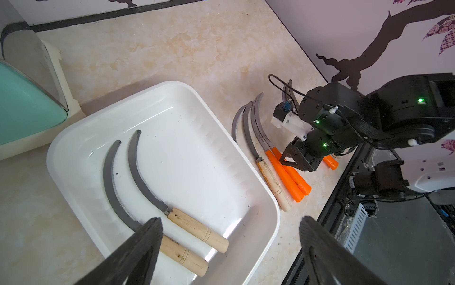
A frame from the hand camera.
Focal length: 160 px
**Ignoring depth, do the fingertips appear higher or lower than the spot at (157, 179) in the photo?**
The fingertips are lower in the photo.

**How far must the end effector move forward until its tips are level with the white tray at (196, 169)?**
Around 218 mm forward.

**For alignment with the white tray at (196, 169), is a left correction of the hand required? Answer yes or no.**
Yes

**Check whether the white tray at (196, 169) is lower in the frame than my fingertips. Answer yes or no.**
No.

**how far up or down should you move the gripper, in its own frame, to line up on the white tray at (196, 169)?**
Go 130 mm down.

